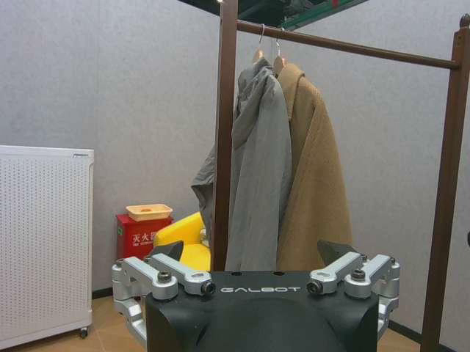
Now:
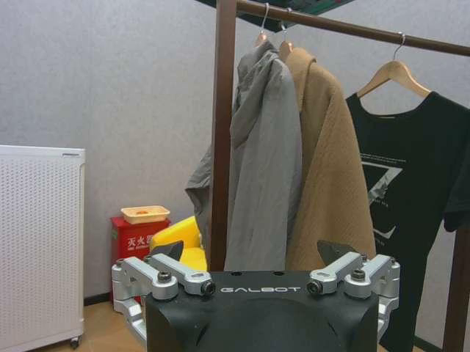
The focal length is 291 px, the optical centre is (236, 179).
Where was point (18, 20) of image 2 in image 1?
[31, 29]
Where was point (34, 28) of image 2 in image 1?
[46, 36]
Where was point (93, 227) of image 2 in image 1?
[100, 224]
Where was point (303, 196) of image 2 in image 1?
[292, 190]
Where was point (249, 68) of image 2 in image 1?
[247, 81]
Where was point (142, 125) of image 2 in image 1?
[146, 127]
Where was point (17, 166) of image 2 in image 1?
[31, 165]
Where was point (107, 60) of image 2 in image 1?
[113, 65]
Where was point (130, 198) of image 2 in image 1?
[134, 196]
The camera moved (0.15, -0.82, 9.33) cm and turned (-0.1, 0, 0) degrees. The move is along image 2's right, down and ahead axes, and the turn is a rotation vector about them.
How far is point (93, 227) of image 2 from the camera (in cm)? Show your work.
Match in image 1: (100, 224)
Lens distortion: small
Without the rotation = (100, 224) rotated by (0.1, 0, 0) degrees = (100, 223)
Shift in x = 100 - 93 = 7 px, too small to triangulate
Depth ~ 191.3 cm
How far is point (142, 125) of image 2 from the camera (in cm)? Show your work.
Match in image 1: (146, 127)
Lens distortion: small
Without the rotation = (146, 127) rotated by (0.1, 0, 0) degrees = (146, 126)
Shift in x = 146 - 142 = 4 px, too small to triangulate
Depth ~ 203.5 cm
